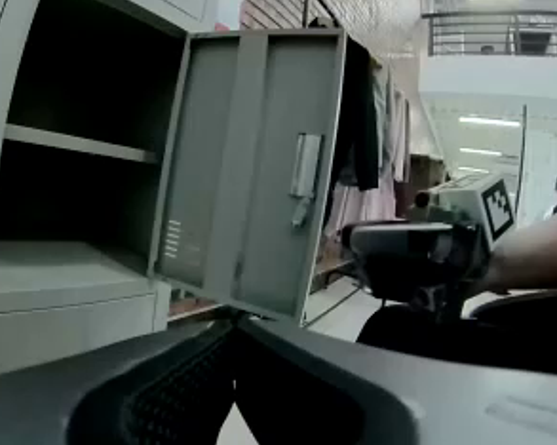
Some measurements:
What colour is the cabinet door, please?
Grey
Checking: how far is the open door at <257, 170> from my camera right now? A rough figure will do.
Around 405 millimetres.
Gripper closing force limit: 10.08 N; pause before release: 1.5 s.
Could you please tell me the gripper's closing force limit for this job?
10.08 N
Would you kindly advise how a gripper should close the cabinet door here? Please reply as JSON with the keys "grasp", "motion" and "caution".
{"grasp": "push gently on the door's free edge or hold its handle", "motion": "swing the door in an arc around its hinges towards the cabinet", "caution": "keep fingers and the other device clear of the closing door"}
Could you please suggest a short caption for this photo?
Gripper facing an open metal locker
Report the depth value at point <219, 97>. A rough figure will do.
Around 411 millimetres.
Please report the distance between the lens and point <261, 61>. A rough figure will do.
Around 388 millimetres.
